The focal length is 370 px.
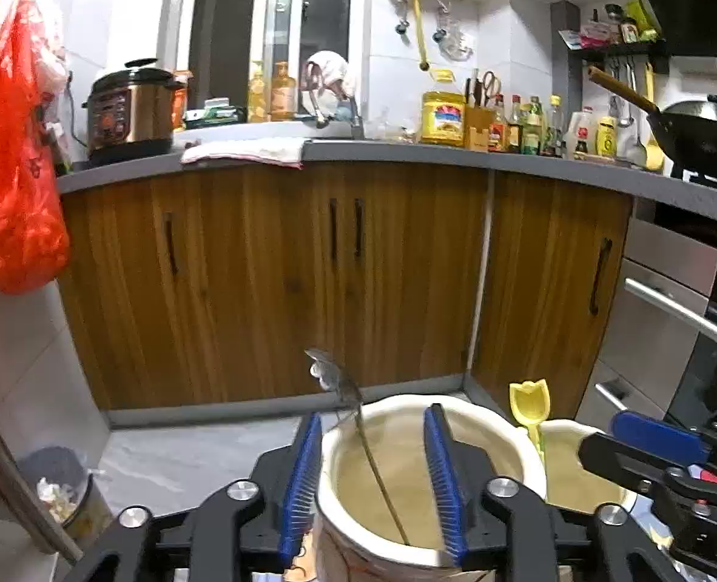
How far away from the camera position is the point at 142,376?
3.062 feet

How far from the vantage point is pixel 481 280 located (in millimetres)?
1077

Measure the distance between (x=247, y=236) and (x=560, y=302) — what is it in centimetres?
74.5

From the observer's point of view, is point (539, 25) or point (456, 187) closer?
point (456, 187)

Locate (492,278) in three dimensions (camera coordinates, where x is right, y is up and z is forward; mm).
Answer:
(382, 40, 1019)

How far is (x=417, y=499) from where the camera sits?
6.10 inches

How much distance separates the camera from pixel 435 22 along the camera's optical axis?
1.24m

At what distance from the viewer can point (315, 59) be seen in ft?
3.37

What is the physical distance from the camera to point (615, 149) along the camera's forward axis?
3.366 ft

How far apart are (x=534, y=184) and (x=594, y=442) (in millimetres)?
797

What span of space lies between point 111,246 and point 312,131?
0.84 metres

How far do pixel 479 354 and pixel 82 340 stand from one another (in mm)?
1204

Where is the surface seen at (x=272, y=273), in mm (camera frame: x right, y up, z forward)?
(-218, 47, 926)

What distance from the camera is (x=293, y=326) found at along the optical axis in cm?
99.2

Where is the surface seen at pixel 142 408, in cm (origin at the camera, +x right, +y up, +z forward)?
(-67.1, -34.2, 96.9)

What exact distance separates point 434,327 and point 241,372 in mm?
577

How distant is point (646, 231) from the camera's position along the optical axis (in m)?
0.49

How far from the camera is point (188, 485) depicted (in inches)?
32.42

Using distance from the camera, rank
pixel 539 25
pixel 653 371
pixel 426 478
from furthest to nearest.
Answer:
pixel 539 25, pixel 653 371, pixel 426 478

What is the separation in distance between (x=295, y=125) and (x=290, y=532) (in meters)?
1.46

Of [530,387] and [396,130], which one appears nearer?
[530,387]

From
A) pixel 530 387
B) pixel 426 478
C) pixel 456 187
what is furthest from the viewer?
pixel 456 187

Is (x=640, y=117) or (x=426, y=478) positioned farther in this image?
(x=640, y=117)
